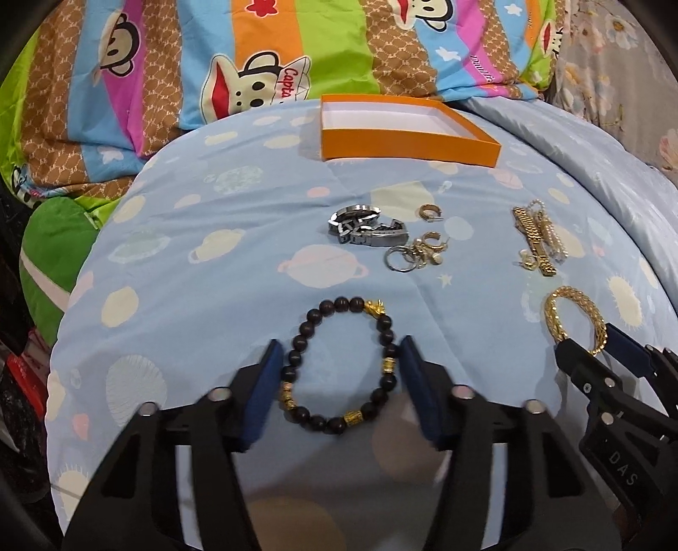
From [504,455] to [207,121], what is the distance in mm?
576

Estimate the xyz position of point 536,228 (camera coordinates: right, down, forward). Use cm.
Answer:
(17.5, -4.1, 17.9)

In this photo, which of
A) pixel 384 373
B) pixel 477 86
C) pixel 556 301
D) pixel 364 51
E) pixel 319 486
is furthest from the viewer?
pixel 477 86

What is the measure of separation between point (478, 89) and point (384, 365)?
0.660 metres

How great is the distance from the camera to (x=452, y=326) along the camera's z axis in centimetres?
13.0

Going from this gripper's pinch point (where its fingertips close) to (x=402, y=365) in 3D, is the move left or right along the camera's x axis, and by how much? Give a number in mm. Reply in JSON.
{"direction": "right", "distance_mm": 29}

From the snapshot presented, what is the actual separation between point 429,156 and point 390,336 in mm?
211

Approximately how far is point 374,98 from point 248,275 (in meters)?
0.378

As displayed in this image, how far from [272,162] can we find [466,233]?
0.653 ft

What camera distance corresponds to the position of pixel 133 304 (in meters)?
0.137

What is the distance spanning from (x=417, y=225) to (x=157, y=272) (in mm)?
191

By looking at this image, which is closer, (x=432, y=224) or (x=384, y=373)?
(x=384, y=373)

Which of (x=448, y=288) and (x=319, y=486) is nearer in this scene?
(x=319, y=486)

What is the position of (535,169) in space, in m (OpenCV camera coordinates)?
(0.277, -0.150, 0.268)

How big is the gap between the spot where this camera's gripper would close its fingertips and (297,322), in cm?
2.4

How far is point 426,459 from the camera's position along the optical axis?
0.290ft

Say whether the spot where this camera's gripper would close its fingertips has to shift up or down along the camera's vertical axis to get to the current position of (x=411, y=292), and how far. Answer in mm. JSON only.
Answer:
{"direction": "up", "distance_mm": 25}

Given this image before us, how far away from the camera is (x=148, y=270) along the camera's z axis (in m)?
0.157

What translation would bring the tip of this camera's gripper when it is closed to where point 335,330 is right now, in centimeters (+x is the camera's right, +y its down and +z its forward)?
(-0.2, -0.7, 0.0)

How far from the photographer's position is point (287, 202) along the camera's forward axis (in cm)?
19.9

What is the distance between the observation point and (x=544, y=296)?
13.8 centimetres

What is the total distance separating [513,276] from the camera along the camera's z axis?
150 millimetres

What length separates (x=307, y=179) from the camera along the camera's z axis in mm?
222

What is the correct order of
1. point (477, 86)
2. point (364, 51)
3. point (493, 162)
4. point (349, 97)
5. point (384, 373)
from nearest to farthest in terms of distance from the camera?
point (384, 373) < point (493, 162) < point (349, 97) < point (364, 51) < point (477, 86)

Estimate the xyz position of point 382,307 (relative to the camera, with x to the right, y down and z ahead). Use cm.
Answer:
(2.3, 1.7, 13.7)

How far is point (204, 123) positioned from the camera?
0.380 m

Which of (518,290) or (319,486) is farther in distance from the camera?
(518,290)
